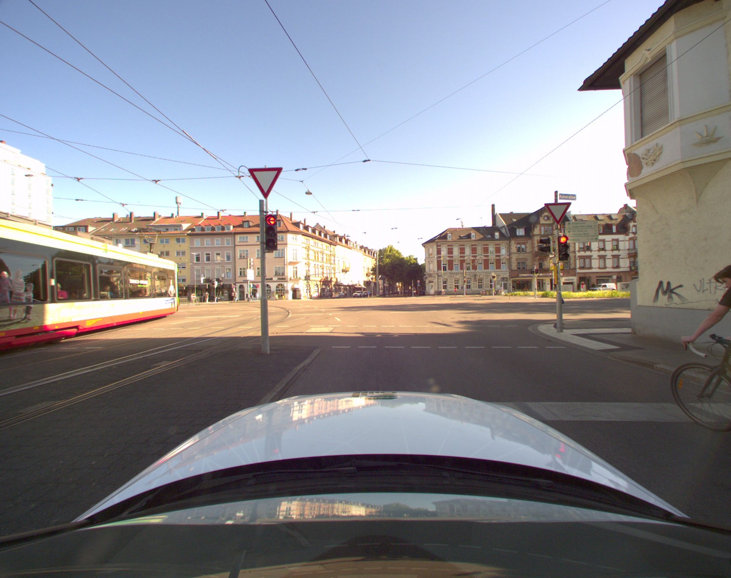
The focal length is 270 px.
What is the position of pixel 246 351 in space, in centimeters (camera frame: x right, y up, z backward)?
(-294, -149, -645)

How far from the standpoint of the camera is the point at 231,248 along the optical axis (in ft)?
191

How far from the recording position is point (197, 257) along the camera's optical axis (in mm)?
61058

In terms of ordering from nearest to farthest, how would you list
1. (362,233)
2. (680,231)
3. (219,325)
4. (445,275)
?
(680,231) → (219,325) → (362,233) → (445,275)

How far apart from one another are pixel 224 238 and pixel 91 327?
55.0 meters

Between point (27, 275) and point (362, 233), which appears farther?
point (362, 233)

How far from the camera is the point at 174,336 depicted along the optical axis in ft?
29.5

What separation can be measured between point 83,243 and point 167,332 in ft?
12.2

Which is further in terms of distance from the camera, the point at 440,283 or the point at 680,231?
the point at 440,283

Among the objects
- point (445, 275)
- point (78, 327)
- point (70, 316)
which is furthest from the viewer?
point (445, 275)

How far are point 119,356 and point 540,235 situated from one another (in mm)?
65822

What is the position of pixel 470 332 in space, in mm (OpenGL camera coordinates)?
(3357, -1486, -9208)

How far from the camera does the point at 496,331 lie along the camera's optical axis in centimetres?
945

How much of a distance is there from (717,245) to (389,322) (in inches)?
363

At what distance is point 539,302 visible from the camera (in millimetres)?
23080

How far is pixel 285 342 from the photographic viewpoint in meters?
7.55

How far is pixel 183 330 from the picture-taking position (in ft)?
34.0

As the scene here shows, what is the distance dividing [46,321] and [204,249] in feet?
192

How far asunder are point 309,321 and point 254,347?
5.48 meters

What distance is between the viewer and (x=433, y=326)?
10.6 m

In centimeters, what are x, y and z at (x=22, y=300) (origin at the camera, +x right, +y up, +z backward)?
(-846, -30, -664)

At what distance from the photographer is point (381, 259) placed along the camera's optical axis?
6878 centimetres

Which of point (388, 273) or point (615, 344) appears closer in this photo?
point (615, 344)
